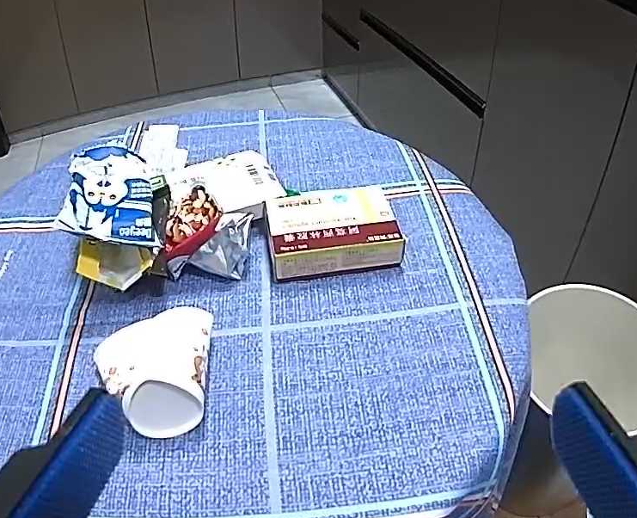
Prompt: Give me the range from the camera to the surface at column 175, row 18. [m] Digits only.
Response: 1.637

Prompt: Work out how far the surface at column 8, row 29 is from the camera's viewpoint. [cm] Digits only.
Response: 144.8

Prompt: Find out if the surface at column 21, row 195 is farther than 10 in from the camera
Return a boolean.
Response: True

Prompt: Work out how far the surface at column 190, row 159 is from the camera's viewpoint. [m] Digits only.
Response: 0.571

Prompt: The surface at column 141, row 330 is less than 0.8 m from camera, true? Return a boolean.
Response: True

